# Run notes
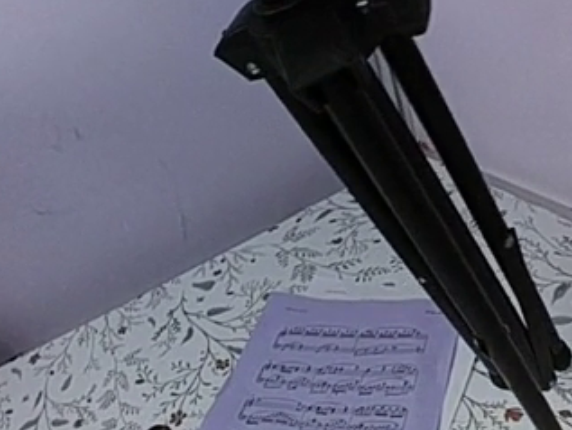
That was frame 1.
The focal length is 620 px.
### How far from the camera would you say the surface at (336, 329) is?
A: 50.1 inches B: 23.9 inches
B

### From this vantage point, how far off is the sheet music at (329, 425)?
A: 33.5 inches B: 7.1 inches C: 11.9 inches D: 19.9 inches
D

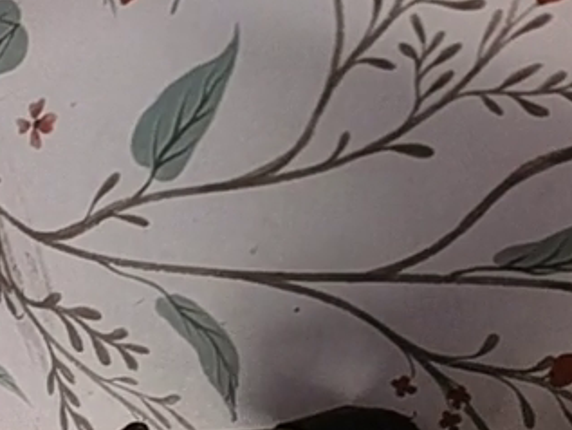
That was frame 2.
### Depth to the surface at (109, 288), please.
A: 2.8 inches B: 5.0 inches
B

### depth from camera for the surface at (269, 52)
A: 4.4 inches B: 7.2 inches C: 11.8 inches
A

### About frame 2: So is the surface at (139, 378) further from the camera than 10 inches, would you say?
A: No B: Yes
A

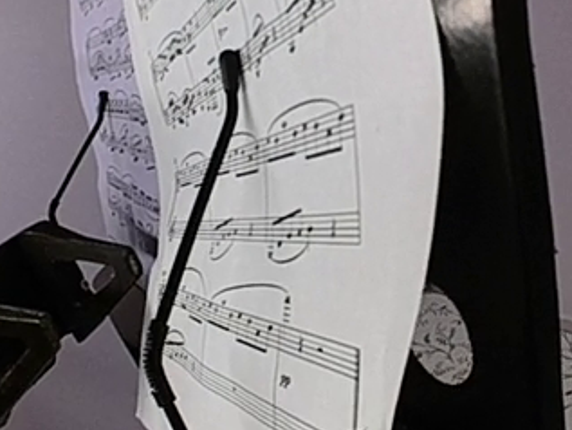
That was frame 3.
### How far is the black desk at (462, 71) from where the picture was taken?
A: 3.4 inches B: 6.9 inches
A

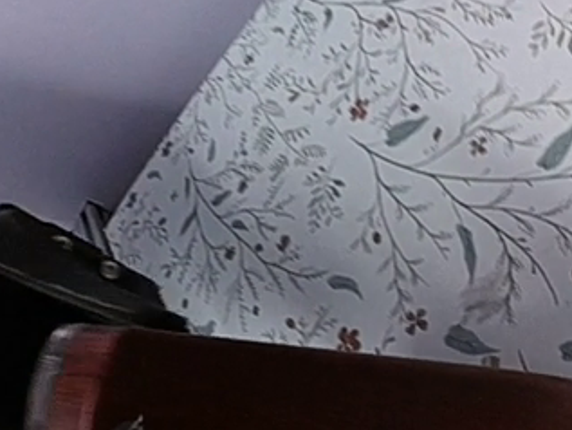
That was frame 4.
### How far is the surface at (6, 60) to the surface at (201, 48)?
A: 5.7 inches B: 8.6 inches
B

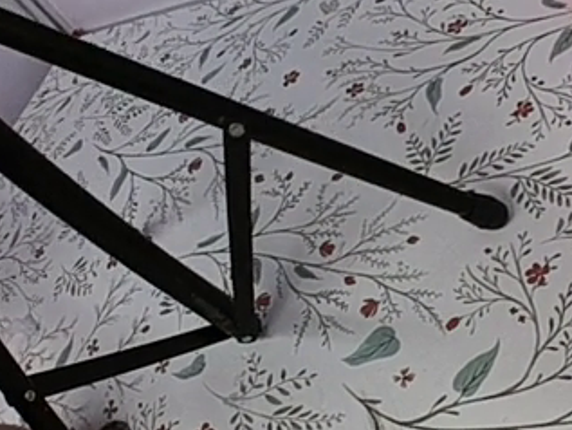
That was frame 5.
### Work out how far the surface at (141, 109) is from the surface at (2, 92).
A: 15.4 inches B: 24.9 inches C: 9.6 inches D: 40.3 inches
A

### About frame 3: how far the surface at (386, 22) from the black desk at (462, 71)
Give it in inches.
0.8 inches.

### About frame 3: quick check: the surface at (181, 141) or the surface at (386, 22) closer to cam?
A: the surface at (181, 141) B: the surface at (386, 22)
B

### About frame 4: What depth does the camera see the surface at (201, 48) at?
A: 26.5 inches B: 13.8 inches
A

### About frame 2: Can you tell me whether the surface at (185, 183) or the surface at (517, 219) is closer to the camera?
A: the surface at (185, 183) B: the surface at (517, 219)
B

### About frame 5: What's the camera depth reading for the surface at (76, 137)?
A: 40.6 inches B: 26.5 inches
B

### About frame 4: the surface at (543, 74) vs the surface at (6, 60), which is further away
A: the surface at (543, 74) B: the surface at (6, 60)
B

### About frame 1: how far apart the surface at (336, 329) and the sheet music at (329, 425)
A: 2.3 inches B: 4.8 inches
B

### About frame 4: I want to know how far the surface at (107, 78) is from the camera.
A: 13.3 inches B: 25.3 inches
B

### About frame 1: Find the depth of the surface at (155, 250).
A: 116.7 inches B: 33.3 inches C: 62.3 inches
B

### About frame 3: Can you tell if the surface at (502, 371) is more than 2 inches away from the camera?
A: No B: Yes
B

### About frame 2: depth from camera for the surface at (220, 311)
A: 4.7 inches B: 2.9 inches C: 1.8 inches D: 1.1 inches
A

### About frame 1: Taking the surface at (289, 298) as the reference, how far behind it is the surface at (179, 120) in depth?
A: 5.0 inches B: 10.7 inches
A

